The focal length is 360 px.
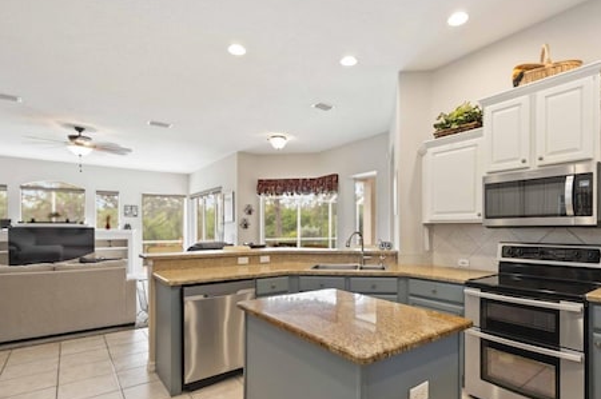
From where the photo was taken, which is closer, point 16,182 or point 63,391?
point 63,391

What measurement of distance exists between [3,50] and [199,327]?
3.13m

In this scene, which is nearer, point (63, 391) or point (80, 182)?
point (63, 391)

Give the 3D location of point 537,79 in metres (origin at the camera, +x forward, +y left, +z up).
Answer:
(2.57, -1.77, 0.89)

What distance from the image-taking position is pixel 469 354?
2.51 meters

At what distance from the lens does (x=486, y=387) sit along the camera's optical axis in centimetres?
241

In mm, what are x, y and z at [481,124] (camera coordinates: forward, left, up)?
(3029, -1589, 645)

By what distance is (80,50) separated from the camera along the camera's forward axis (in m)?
3.58

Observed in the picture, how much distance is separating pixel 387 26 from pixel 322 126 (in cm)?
286

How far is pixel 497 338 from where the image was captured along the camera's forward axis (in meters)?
2.34

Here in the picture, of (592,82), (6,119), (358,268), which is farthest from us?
(6,119)

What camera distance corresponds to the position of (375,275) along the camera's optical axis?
3148 millimetres

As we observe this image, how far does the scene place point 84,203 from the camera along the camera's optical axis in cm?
930

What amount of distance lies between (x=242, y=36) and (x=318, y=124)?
2.63 metres

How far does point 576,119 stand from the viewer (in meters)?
2.32

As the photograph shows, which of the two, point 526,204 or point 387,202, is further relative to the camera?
point 387,202

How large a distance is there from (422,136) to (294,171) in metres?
4.33

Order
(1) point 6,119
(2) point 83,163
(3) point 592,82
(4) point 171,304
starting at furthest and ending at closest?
(2) point 83,163, (1) point 6,119, (4) point 171,304, (3) point 592,82

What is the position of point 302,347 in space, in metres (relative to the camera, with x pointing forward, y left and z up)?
(1.50, -0.01, -0.64)

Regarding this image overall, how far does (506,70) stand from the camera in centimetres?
313

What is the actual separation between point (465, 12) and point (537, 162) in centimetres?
130

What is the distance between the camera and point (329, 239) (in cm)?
727

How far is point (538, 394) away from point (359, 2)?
3.01 metres
